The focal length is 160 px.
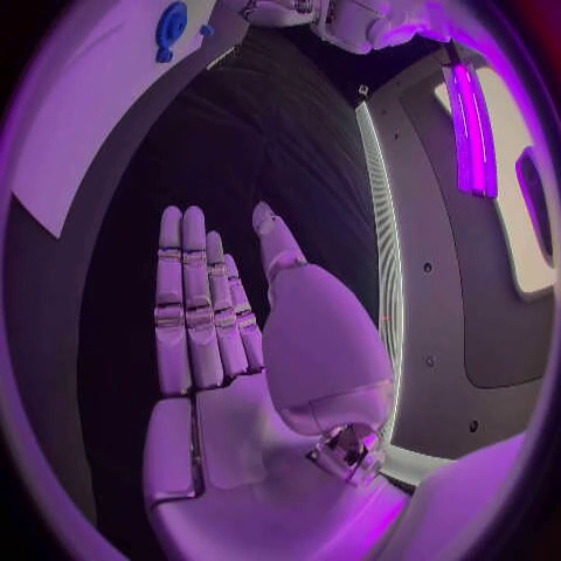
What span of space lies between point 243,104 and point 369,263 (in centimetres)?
123.8

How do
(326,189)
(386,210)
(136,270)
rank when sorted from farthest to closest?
(386,210), (326,189), (136,270)

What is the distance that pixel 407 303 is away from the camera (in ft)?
3.362

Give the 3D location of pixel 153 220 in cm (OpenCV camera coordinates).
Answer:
(-40.1, -15.7, 41.2)

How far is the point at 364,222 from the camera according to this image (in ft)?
3.818

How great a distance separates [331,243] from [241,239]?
545 millimetres

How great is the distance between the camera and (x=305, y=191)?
0.820m

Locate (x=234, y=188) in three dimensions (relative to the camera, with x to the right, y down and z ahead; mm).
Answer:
(-169, -296, 586)

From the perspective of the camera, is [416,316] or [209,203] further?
[416,316]

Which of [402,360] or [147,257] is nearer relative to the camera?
[147,257]

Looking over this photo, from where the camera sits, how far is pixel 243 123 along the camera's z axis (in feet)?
2.147

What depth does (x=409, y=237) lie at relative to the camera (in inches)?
43.12

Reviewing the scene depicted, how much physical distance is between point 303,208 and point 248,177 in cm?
31.4

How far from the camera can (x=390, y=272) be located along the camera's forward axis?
3.714 ft

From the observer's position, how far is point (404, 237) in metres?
1.131

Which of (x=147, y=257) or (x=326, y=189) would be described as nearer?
(x=147, y=257)

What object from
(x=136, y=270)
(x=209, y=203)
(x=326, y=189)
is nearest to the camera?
(x=136, y=270)

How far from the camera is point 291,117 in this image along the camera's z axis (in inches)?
34.68

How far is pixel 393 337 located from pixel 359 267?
53.6cm

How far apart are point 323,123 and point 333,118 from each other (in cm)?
34.4

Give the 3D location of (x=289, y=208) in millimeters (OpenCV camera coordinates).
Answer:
(64, -277, 733)

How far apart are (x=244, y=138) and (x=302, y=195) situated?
0.381 meters

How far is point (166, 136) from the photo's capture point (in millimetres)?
446
